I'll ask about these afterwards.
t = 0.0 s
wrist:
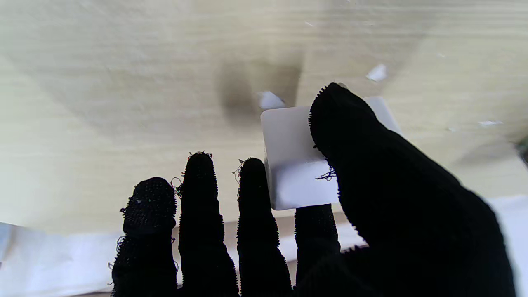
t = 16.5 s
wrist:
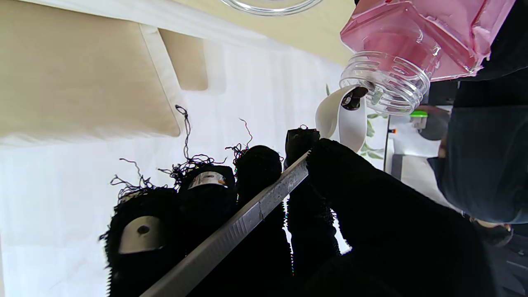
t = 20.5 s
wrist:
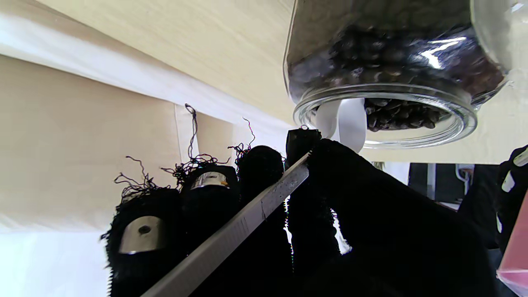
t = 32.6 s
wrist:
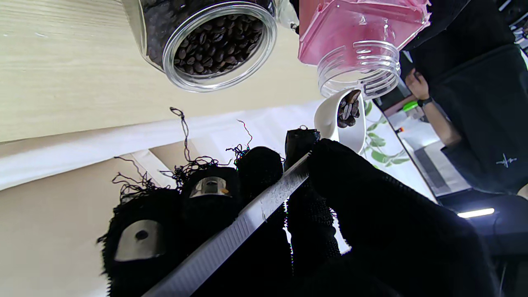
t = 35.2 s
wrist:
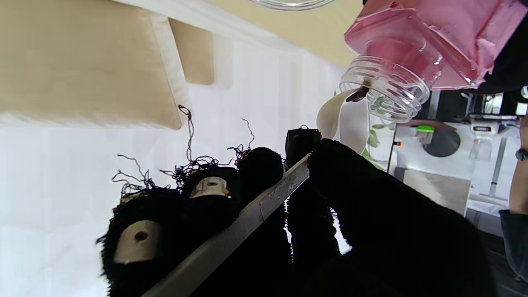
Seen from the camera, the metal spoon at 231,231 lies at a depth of 3 inches.
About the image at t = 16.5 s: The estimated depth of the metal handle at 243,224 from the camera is 3 inches.
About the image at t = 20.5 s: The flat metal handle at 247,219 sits 3 inches from the camera.
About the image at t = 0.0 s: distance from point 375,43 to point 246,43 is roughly 3 inches
